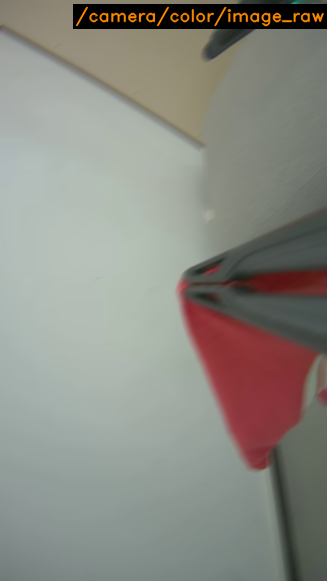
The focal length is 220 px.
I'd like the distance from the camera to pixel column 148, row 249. 80.7 cm
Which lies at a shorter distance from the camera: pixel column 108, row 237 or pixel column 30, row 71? pixel column 108, row 237
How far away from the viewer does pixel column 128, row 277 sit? 69.3 cm
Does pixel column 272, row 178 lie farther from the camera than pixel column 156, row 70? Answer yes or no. no
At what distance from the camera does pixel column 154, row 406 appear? 52.7 cm
